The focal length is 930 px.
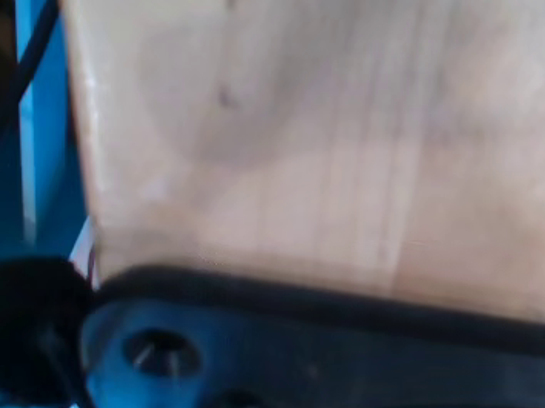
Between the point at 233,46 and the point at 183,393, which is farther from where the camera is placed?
the point at 183,393

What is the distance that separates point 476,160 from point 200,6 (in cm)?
3.8

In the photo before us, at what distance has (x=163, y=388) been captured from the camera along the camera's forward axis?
5.84 inches

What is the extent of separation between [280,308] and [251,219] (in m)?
0.016

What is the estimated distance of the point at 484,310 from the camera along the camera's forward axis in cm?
13.2

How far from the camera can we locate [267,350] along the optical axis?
0.454 ft

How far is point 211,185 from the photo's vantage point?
4.89 inches

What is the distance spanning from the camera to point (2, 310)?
0.149m

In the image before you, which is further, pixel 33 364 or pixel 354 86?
pixel 33 364

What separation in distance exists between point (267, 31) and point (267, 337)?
0.161ft

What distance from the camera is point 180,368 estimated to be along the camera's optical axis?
14.4 cm

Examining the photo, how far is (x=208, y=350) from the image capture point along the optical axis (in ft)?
0.461

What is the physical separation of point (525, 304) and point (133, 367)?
0.060 meters

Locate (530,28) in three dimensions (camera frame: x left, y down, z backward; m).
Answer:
(-0.028, -0.019, -0.101)

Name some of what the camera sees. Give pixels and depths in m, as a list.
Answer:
- black base plate [453, 354]: 0.133 m

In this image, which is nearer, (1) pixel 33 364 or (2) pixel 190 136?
(2) pixel 190 136

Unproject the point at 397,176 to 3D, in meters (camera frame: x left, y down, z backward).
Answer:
(-0.016, -0.004, -0.118)

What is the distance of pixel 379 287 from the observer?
132mm
